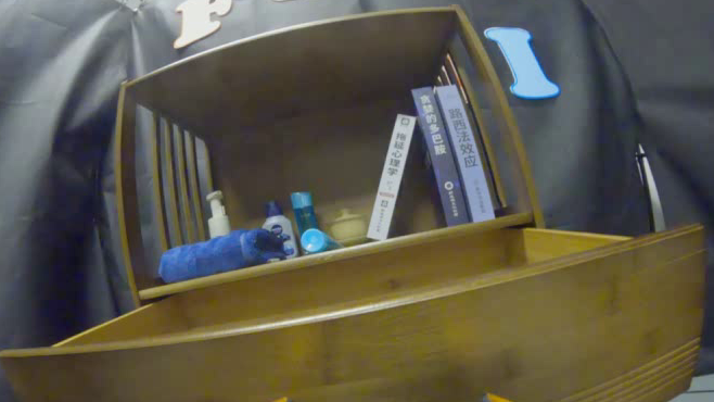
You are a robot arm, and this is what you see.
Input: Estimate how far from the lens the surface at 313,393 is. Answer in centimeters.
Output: 13.1 centimeters.
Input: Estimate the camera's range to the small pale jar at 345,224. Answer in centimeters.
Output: 65.7 centimeters.
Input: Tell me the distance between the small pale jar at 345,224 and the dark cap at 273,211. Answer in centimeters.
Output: 16.0 centimeters.
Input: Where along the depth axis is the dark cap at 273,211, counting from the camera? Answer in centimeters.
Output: 71.2 centimeters.
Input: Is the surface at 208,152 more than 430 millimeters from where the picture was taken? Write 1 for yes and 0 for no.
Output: 1
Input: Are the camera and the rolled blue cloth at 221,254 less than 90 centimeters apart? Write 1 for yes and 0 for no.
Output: 1
